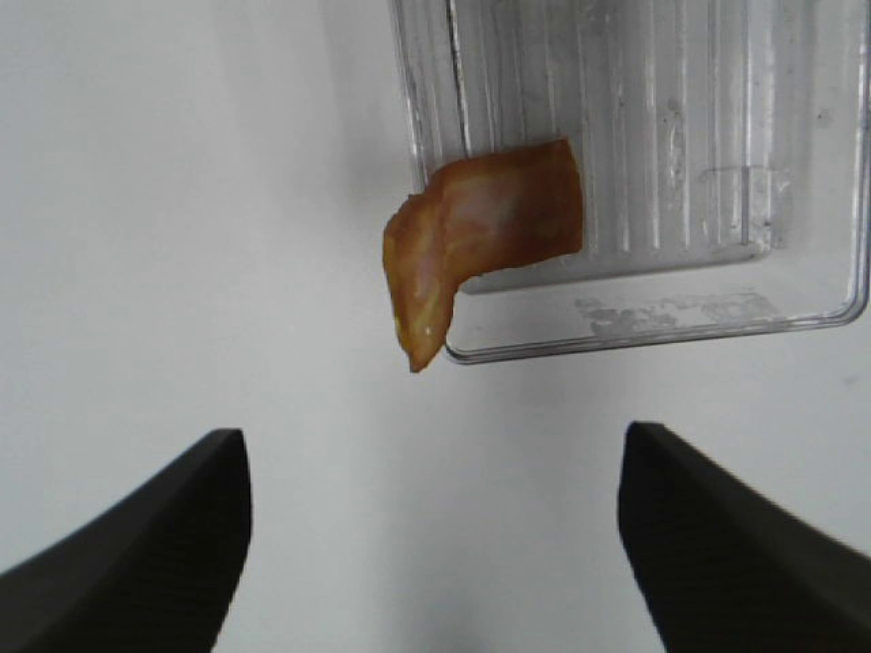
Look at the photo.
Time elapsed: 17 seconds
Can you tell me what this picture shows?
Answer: A reddish-brown, bacon-like strip hangs over the edge of a clear ridged tray on a white surface, with two dark gripper fingers at the bottom of the view.
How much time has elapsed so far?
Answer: 17 seconds
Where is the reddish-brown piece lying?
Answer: Over the edge of the clear tray
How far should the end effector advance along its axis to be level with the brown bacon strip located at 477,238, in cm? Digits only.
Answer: 13.5
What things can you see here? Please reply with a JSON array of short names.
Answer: ["reddish-brown bacon-like strip", "clear ridged tray", "white surface", "two dark gripper fingers"]
